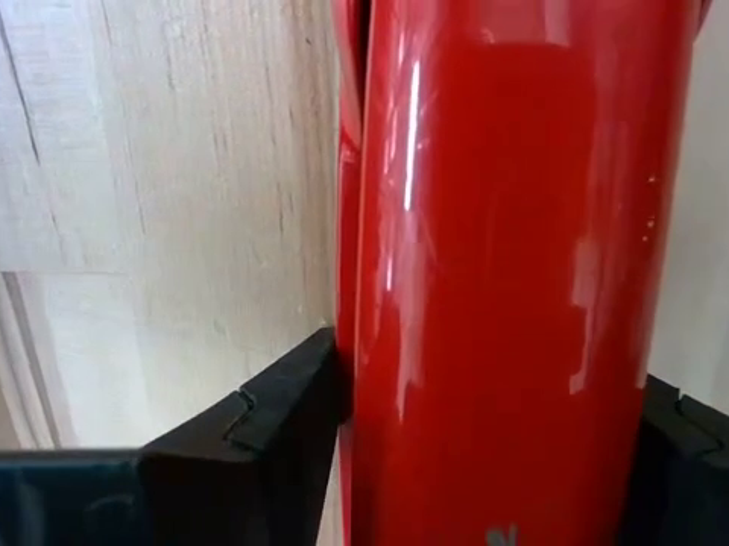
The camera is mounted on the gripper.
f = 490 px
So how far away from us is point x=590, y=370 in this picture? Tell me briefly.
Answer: Point x=590, y=370 has a depth from the camera of 63mm.
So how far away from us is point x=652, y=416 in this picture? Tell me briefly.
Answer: Point x=652, y=416 has a depth from the camera of 66mm.
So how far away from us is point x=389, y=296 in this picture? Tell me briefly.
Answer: Point x=389, y=296 has a depth from the camera of 68mm.
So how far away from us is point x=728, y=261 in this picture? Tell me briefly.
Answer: Point x=728, y=261 has a depth from the camera of 73mm.
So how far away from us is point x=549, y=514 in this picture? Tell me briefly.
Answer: Point x=549, y=514 has a depth from the camera of 67mm.
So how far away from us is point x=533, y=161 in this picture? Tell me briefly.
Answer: Point x=533, y=161 has a depth from the camera of 59mm.
